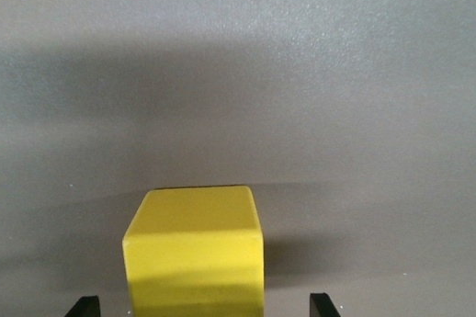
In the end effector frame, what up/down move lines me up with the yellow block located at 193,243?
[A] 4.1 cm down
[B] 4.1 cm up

[B] 4.1 cm up

